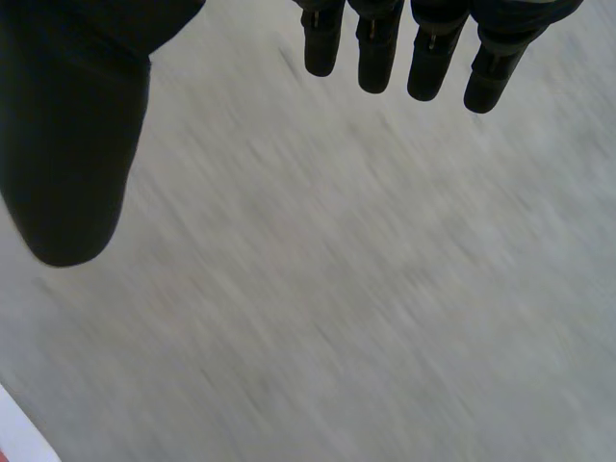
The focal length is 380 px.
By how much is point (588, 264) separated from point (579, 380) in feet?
0.716

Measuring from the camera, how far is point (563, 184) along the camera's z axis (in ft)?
2.269

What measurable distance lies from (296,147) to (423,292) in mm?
313

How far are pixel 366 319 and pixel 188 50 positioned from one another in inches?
19.01

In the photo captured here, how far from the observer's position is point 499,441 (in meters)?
0.661

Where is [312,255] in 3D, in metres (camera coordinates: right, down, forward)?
(0.012, 0.042, 0.583)

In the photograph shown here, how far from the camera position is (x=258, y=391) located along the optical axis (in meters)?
0.565

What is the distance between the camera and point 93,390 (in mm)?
514

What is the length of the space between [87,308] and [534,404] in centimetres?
76.0

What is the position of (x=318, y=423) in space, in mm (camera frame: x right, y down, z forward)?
(21, 305, 586)

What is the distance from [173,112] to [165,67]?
0.063m

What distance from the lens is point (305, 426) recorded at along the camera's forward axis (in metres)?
0.581

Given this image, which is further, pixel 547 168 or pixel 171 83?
pixel 547 168

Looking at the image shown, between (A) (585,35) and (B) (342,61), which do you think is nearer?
(B) (342,61)

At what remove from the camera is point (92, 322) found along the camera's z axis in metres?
0.513

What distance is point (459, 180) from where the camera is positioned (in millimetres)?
642

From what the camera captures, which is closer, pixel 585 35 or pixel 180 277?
pixel 180 277

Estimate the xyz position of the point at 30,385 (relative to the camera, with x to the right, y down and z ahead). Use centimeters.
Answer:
(-36.3, 20.9, 49.7)

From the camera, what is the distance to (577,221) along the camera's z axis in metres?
0.699

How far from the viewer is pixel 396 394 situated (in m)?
0.616

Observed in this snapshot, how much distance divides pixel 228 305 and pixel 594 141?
0.726 meters
